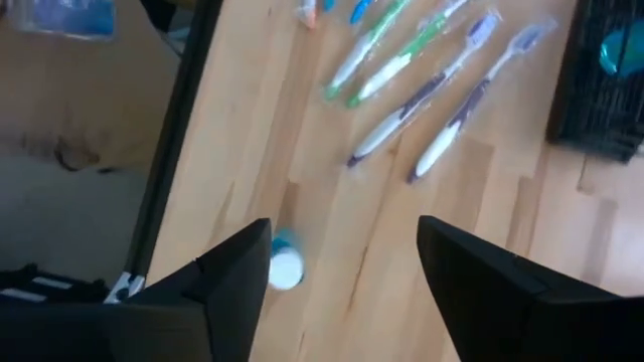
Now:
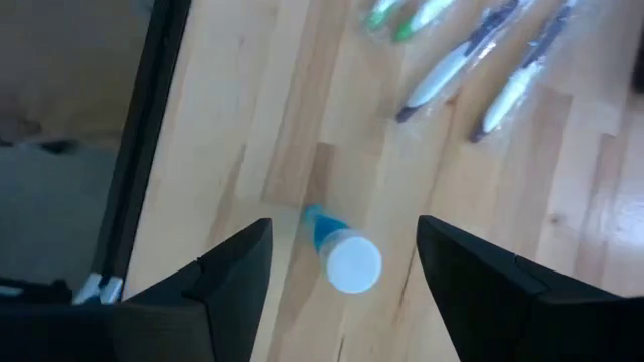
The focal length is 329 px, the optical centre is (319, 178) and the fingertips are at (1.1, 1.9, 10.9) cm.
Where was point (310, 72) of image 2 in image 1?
[282, 131]
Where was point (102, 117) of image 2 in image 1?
[141, 150]
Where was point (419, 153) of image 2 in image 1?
[364, 191]
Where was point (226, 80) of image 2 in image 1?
[222, 136]
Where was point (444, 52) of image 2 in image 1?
[384, 115]
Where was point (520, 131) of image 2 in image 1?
[449, 174]
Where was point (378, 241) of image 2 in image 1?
[333, 259]
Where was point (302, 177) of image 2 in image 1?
[275, 206]
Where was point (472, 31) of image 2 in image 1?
[408, 99]
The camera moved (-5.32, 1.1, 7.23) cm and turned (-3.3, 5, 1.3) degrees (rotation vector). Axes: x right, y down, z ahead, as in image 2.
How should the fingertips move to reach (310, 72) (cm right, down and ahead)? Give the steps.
Same point in image 1: (282, 131)
Lens distortion: small
Corrected for the turn = (282, 131) rotated by (3.3, -5, -1.3) degrees = (251, 112)
Parallax in x = 251 − 310 = -59 px
Pixels from centre = 251 − 319 = -68 px
Depth = (focal length × move right − pixels from centre × move ahead) ÷ parallax = (329 × (-5.32) − (-68) × 7.23) ÷ (-59) = (-1750.28 − (-491.64)) ÷ (-59) = -1258.64 ÷ (-59) = 21.3 cm
Right of the camera = (x − centre x) × depth ÷ focal length = (310 − 319) × 21.3 ÷ 329 = -0.6 cm
Down from the camera = (y − centre y) × depth ÷ focal length = (72 − 178) × 21.3 ÷ 329 = -6.9 cm
Offset = (right, down, depth) − fingertips = (-0.6, -6.9, 21.3) − (1.1, 1.9, 10.9) = (-1.7, -8.8, 10.4) cm
Between the fingers? no
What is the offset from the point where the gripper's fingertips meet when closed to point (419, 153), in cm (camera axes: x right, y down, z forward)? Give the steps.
Same point in image 1: (364, 191)
Lens distortion: small
Corrected for the turn = (364, 191) rotated by (3.3, -5, -1.3) degrees = (335, 171)
Parallax in x = 335 − 419 = -84 px
Pixels from centre = 335 − 319 = 16 px
Depth = (focal length × move right − pixels from centre × move ahead) ÷ parallax = (329 × (-5.32) − 16 × 7.23) ÷ (-84) = (-1750.28 − 115.68) ÷ (-84) = -1865.96 ÷ (-84) = 22.2 cm
Right of the camera = (x − centre x) × depth ÷ focal length = (419 − 319) × 22.2 ÷ 329 = 6.7 cm
Down from the camera = (y − centre y) × depth ÷ focal length = (153 − 178) × 22.2 ÷ 329 = -1.7 cm
Offset = (right, down, depth) − fingertips = (6.7, -1.7, 22.2) − (1.1, 1.9, 10.9) = (5.6, -3.6, 11.3) cm
Between the fingers? no
